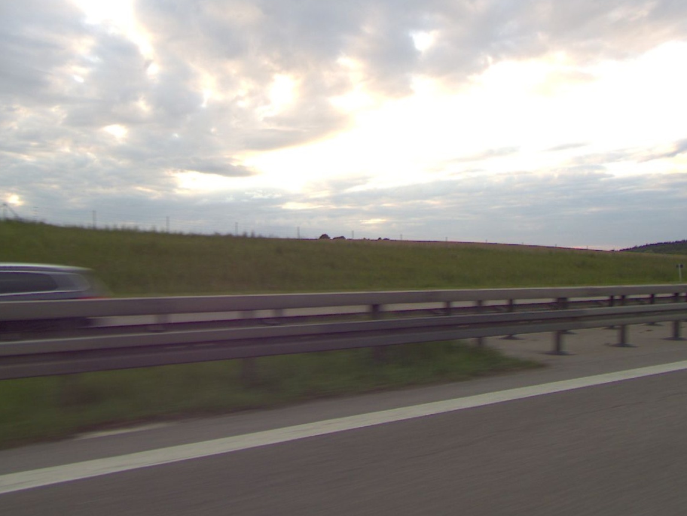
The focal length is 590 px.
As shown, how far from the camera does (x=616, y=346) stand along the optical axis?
11599 mm

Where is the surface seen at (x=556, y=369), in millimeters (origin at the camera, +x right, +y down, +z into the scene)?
(2884, 1479, 8637)

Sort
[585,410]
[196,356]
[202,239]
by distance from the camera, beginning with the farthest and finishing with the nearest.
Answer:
[202,239] → [585,410] → [196,356]

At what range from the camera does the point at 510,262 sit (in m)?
48.6

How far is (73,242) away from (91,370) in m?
24.3

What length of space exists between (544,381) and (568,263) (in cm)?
4813

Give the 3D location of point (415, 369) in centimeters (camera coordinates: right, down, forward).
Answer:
(90, 139, 784)

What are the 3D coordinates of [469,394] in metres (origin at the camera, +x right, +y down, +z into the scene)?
(1.38, 1.46, 6.84)

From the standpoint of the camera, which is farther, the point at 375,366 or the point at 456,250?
the point at 456,250

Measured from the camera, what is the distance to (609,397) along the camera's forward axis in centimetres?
710

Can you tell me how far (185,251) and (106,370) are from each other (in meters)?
25.3

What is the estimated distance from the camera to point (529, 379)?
7.94 metres

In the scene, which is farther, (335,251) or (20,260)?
(335,251)

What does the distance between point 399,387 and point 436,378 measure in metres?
0.87

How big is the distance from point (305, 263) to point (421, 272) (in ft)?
24.9

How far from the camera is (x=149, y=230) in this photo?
34.5 metres

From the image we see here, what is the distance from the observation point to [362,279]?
32.5 metres

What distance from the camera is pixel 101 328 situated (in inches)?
381

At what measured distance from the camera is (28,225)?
29786 millimetres

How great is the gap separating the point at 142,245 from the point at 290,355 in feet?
77.7

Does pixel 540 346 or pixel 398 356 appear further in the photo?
pixel 540 346

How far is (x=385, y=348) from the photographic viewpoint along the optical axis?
8.14m

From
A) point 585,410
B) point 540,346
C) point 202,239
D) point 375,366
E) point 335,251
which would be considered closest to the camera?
point 585,410
